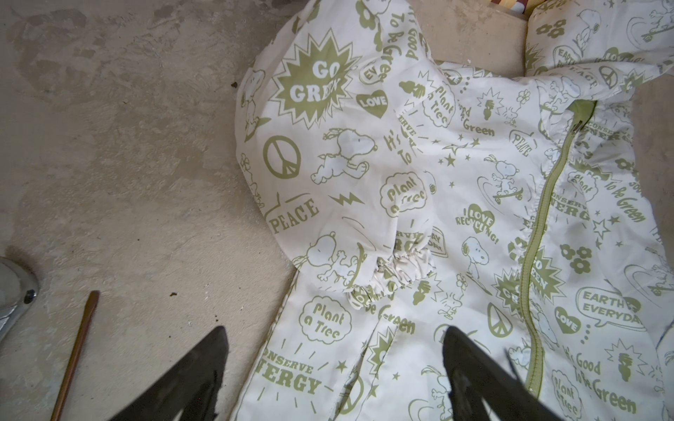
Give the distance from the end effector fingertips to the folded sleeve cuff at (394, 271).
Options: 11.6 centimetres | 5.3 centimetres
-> 11.6 centimetres
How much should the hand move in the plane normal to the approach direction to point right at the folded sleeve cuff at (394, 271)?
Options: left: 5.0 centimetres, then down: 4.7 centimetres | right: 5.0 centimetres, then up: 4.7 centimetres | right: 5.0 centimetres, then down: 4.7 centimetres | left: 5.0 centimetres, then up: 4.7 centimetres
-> right: 5.0 centimetres, then down: 4.7 centimetres
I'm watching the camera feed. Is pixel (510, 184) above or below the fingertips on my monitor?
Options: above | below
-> above
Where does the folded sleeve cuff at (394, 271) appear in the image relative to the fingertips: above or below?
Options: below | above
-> above
